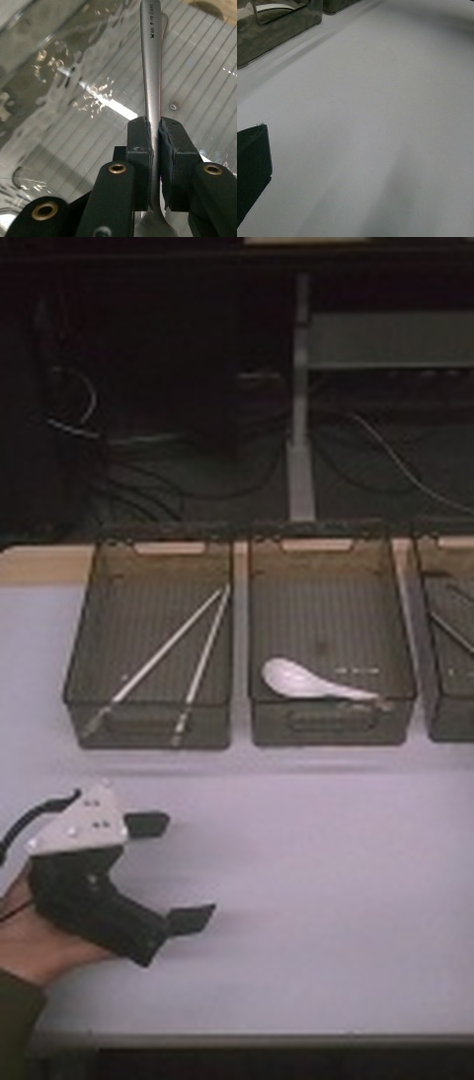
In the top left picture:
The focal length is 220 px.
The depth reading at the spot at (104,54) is 18.9 cm.
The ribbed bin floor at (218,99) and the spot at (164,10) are 11.0 cm apart.
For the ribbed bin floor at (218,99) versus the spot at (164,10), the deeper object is the spot at (164,10).
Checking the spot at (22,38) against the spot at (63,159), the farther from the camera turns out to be the spot at (63,159).
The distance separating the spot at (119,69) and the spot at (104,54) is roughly 1.9 cm.
